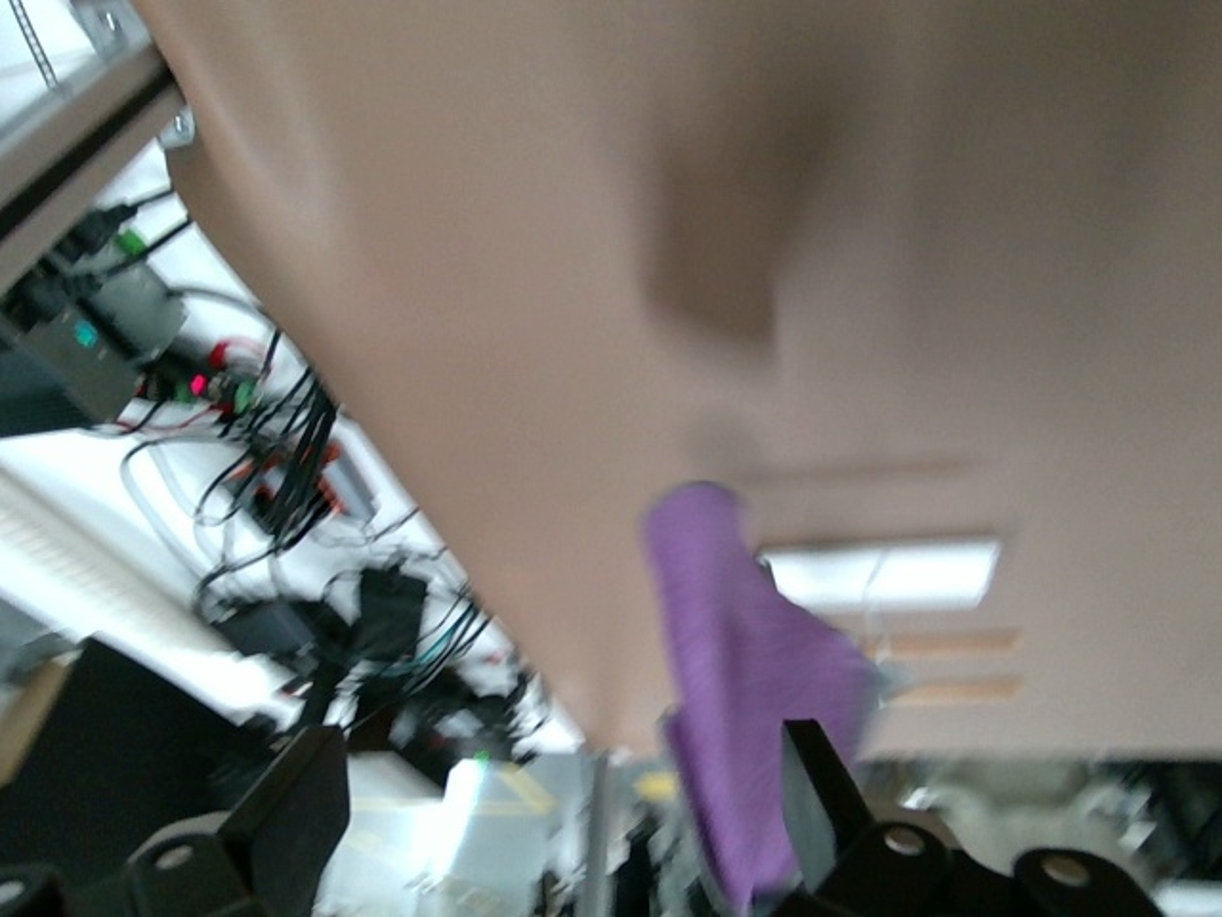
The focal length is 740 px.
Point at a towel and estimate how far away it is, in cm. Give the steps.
Pixel: (743, 698)
Endpoints: (666, 715), (860, 650)
Span in pixels = √((860 − 666)² + (715 − 650)²) = 205 px
Real span ≈ 8.8 cm
Depth = focal length × real span / span in pixels = 740 × 8.8 / 205 = 31.8 cm
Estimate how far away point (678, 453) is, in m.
0.603
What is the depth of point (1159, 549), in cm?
61.8
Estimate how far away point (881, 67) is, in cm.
36.3
